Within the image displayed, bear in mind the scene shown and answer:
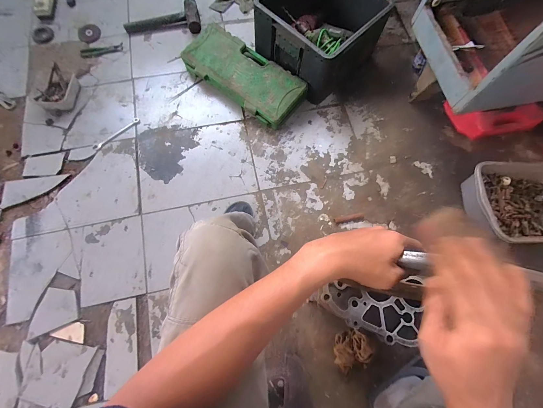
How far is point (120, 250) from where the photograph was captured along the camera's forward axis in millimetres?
776

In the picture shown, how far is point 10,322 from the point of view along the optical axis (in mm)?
688

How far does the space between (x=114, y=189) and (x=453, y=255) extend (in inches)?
36.28

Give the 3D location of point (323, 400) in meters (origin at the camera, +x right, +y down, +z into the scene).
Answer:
(0.143, 0.545, 0.670)

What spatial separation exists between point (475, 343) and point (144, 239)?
82.5cm

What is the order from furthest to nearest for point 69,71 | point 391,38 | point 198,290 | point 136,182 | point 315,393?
point 391,38
point 69,71
point 136,182
point 315,393
point 198,290

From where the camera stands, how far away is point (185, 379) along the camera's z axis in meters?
0.220

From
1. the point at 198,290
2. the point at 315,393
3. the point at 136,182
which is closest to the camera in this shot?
the point at 198,290

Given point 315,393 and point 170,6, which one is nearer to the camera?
point 315,393

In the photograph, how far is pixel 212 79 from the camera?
91.4 centimetres

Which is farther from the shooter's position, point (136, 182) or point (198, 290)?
point (136, 182)

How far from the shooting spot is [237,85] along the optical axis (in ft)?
2.948

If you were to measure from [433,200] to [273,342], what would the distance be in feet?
2.365

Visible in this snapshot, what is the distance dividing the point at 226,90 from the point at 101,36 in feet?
1.829

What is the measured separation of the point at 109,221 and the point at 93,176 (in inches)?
6.82

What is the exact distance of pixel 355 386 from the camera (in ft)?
2.237

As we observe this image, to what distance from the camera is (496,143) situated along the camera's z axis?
927 mm

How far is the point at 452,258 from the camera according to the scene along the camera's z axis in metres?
0.237

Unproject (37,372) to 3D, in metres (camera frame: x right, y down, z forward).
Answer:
(-0.617, 0.447, 0.649)

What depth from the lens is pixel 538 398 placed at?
25.90 inches

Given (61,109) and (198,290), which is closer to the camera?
(198,290)

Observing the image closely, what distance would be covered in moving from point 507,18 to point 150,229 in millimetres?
1427

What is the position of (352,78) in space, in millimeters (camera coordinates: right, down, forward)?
(324, -500, 976)
